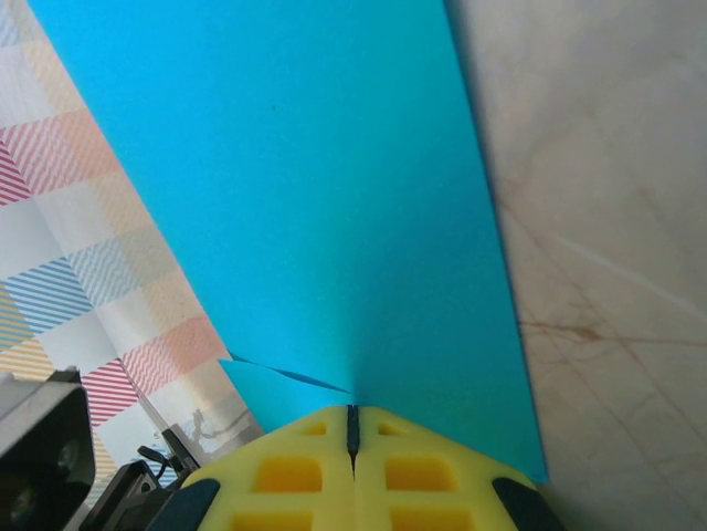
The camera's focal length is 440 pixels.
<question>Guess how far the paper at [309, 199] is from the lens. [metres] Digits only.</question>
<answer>0.07</answer>
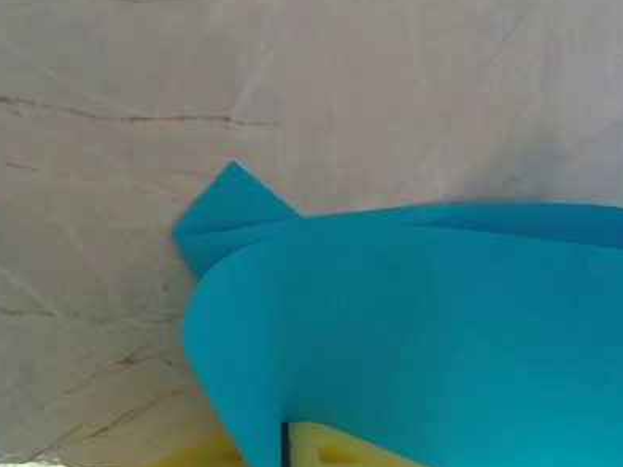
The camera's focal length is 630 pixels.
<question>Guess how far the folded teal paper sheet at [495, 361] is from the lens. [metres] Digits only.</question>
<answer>0.09</answer>
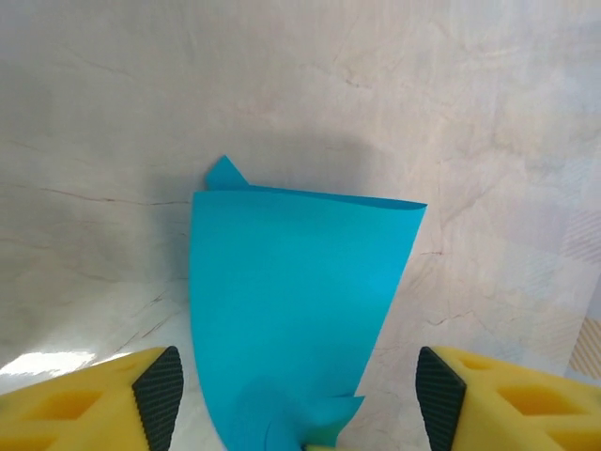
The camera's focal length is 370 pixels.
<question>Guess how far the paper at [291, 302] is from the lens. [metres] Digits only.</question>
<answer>0.15</answer>
